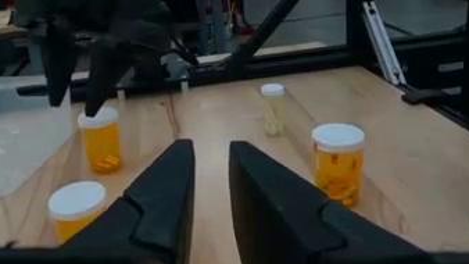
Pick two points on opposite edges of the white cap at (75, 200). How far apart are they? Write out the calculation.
Physical size ~ 4.3 cm
Endpoints: (49, 207), (104, 193)
Size in pixels = sqrt((104 - 49)**2 + (207 - 193)**2) = 57 px
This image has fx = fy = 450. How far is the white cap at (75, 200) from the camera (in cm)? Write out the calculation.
Depth = focal length * physical size / size in pixels = 450 * 4.3 / 57 = 33.9 cm
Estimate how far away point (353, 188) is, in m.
0.40
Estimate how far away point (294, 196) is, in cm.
7.5
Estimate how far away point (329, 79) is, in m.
0.72
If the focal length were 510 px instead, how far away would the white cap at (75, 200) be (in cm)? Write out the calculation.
Depth = focal length * physical size / size in pixels = 510 * 4.3 / 57 = 38.5 cm
